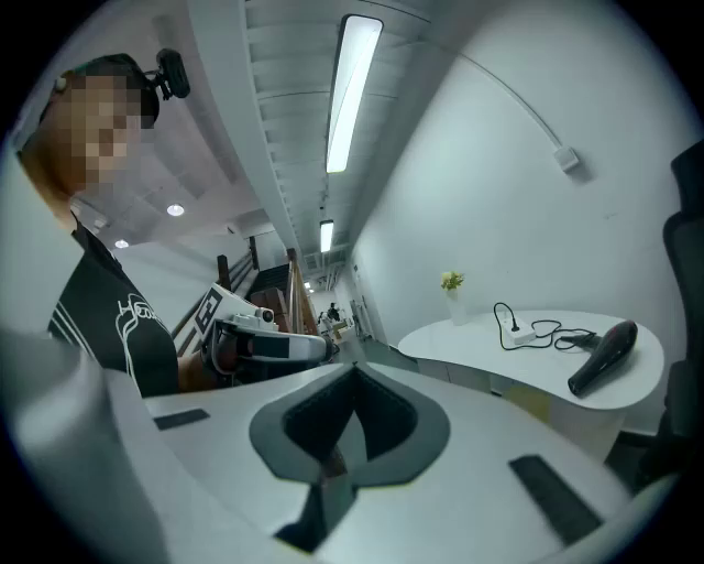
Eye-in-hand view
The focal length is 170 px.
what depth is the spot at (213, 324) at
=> 15.1cm.
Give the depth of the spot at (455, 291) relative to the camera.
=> Looks like 90.7cm.
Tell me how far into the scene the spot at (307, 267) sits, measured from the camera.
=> 438.2cm or so.
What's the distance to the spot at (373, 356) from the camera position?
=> Around 305.4cm.
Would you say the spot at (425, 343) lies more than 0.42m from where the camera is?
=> Yes
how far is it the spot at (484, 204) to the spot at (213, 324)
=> About 120.7cm, straight-line.
